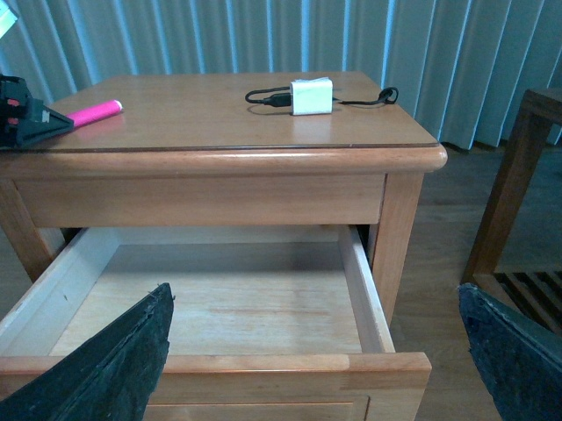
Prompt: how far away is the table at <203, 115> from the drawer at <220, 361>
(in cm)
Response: about 30 centimetres

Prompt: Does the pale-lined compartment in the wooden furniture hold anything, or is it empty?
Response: The compartment appears to be empty.

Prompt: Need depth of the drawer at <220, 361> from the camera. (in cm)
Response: about 24 centimetres

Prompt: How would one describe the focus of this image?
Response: Generally sharp and clear.

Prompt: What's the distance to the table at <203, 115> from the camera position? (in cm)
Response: about 43 centimetres

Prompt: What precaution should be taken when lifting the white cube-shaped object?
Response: Avoid snagging the black cable.

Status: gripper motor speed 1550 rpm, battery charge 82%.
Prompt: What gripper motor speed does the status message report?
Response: The reported gripper motor speed is 1550 rpm.

